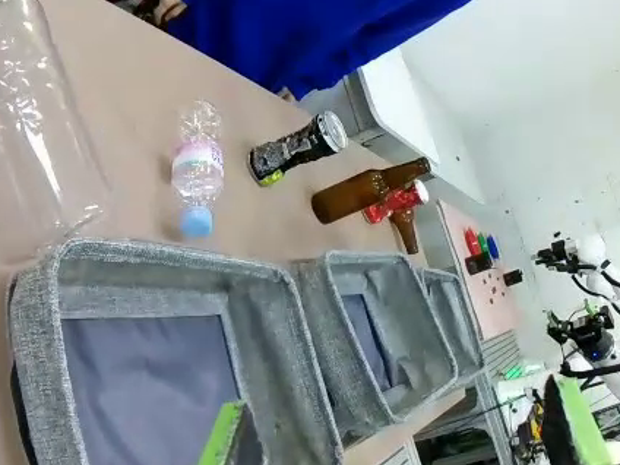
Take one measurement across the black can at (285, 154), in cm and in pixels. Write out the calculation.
Actual span ≈ 13.5 cm
Edge pixels: (250, 172), (342, 126)
Span in the image = √((342 - 250)² + (172 - 126)²) = 103 px
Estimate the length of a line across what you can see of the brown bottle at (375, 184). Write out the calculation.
Actual span ≈ 18.9 cm
Edge pixels: (315, 211), (428, 162)
Span in the image = √((428 - 315)² + (211 - 162)²) = 123 px
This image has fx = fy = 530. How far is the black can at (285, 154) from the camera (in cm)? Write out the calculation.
Depth = focal length × actual span / span in the image = 530 × 13.5 / 103 = 69.5 cm
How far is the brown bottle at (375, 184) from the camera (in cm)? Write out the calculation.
Depth = focal length × actual span / span in the image = 530 × 18.9 / 123 = 81.4 cm
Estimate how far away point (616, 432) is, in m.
2.350
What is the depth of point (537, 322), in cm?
342.5
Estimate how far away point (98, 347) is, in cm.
37.7
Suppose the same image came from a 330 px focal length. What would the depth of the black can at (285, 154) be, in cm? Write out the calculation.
Depth = focal length × actual span / span in the image = 330 × 13.5 / 103 = 43.3 cm
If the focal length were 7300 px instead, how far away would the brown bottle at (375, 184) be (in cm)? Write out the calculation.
Depth = focal length × actual span / span in the image = 7300 × 18.9 / 123 = 1121.7 cm
